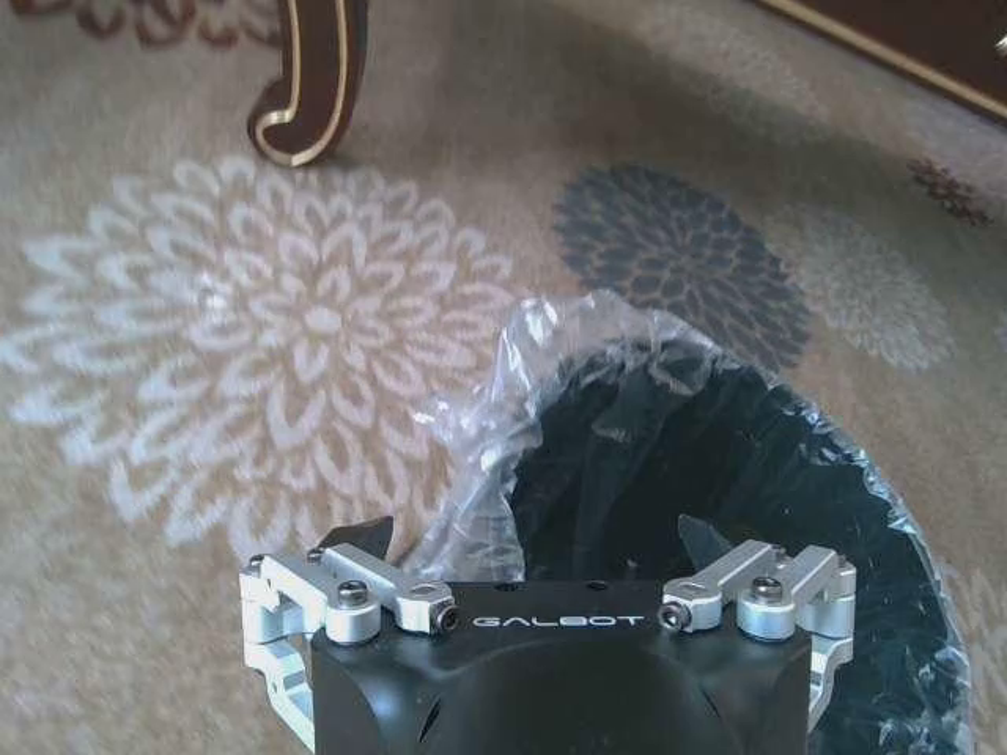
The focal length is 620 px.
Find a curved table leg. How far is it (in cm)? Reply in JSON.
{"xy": [299, 118], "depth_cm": 58.9}
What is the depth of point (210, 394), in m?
0.47
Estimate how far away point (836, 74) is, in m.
1.43
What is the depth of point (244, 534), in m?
0.42
